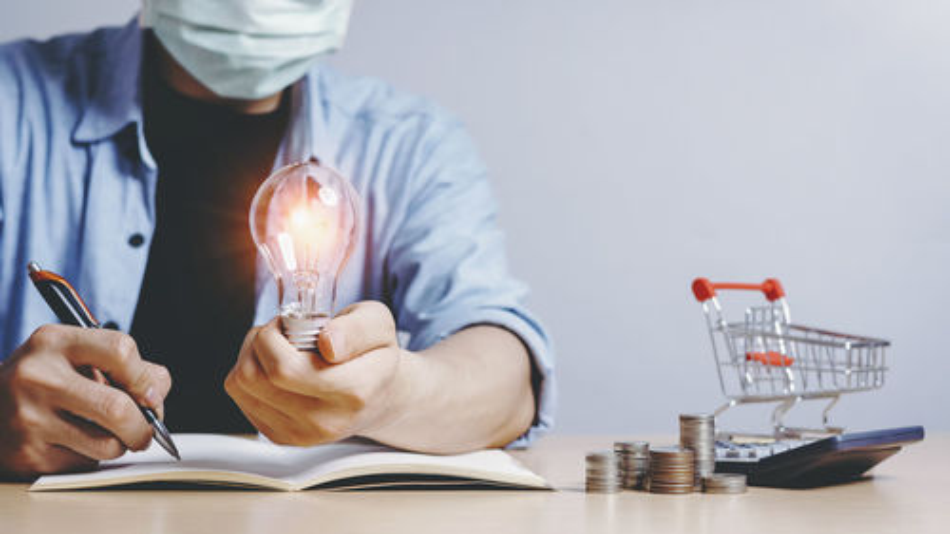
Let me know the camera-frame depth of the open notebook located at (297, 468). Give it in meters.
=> 0.77
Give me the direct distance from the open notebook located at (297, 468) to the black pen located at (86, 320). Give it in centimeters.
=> 15
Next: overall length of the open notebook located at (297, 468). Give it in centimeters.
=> 28
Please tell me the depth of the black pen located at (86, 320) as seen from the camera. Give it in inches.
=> 31
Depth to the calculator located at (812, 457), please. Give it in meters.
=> 0.75
